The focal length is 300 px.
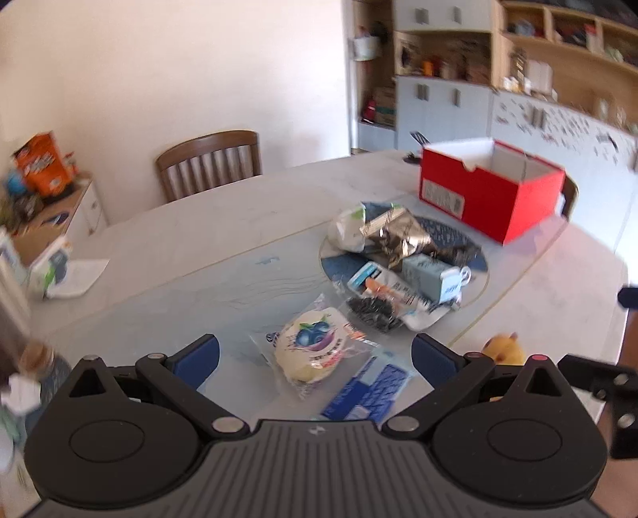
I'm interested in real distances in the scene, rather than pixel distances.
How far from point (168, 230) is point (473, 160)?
0.669m

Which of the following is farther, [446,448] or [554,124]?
[554,124]

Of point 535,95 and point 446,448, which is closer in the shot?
point 446,448

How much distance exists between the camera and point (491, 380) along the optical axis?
3.05 inches

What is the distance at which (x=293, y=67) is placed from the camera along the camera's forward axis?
46.16 inches

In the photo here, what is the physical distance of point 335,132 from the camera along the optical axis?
1479 millimetres

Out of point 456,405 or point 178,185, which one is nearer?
point 456,405

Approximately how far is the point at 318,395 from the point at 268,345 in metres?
0.078

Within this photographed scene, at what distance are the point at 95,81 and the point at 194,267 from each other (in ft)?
3.393

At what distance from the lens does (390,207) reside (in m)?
0.419

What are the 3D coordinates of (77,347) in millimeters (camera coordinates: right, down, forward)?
(-312, 107, 286)

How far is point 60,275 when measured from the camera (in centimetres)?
37.2

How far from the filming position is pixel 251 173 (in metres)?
1.300

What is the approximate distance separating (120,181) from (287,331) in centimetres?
117.7

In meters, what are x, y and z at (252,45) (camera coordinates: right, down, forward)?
(-0.276, -0.960, 1.022)

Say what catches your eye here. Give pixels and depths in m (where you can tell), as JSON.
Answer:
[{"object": "tissue pack", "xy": [56, 267]}, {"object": "dark round mat", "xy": [444, 230], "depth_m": 0.462}, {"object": "wrapped blueberry bun", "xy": [309, 351], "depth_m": 0.239}, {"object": "blue packet", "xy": [367, 393], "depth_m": 0.231}]

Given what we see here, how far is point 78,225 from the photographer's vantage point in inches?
25.33

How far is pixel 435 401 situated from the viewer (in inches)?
2.62
